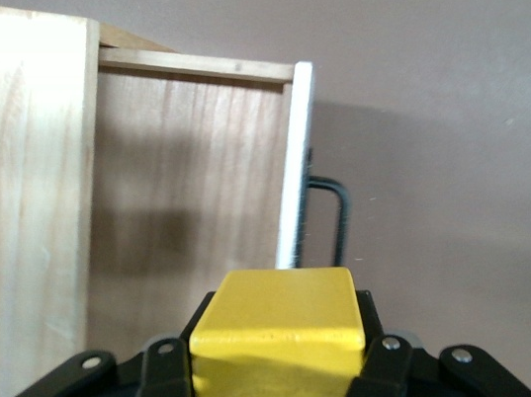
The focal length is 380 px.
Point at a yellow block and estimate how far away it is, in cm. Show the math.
Position in the image: (277, 338)
Opposite edges: (191, 337), (363, 335)
Apparent span = √((363 − 191)² + (337 − 335)²) = 172 px
True span ≈ 5.0 cm
Depth = focal length × true span / apparent span = 380 × 5.0 / 172 = 11.0 cm
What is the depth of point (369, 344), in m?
0.117
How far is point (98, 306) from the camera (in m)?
0.295
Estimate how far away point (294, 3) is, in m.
0.395
